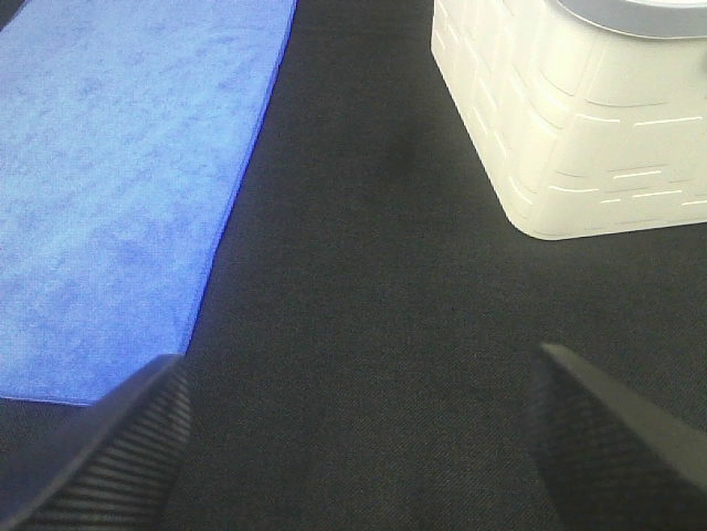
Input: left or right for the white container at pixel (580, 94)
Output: Relative to the gripper, the white container at pixel (580, 94) is on the right.
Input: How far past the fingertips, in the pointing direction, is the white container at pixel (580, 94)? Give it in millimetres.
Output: Only counting the approach direction, the white container at pixel (580, 94) is forward of the fingertip plane by 227 millimetres.
